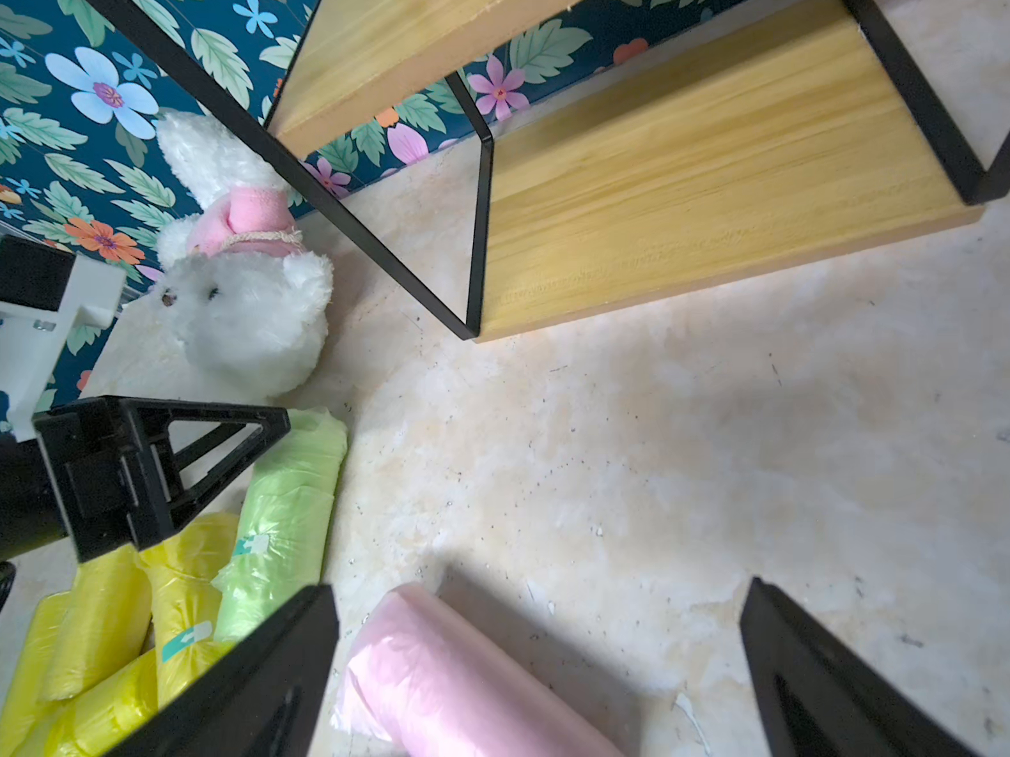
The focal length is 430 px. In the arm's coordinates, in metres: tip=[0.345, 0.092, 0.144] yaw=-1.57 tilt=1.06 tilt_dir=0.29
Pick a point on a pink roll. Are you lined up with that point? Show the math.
Pink roll: at (457, 674)
Spot straight below the gripper: (668, 623)
Offset right in the picture ≈ -0.086 m
Offset up in the picture ≈ -0.019 m
Picture right, in the arm's axes = (cos(yaw), sin(yaw)) = (cos(-1.57), sin(-1.57)) = (0.001, -1.000)
Picture up, in the arm's axes = (-sin(yaw), cos(yaw)) = (1.000, 0.001)
Move = offset right * picture right + offset up * picture up = -0.086 * (0.001, -1.000) + (-0.019) * (1.000, 0.001) = (-0.019, 0.086) m
Goal = tip + move = (0.345, 0.092) + (-0.019, 0.086) = (0.326, 0.178) m
Length of the move = sqrt((-0.019)^2 + 0.086^2) = 0.088 m
Lined up (within 0.02 m)? 0.088 >= 0.02, so no
